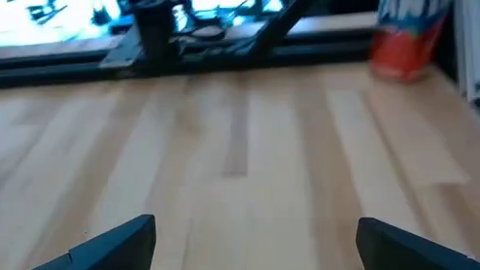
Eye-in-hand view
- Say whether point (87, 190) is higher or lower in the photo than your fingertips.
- higher
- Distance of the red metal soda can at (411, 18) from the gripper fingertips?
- 0.322 m
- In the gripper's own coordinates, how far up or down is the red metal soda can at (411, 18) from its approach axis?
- up by 0.099 m
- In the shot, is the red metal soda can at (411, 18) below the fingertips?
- no
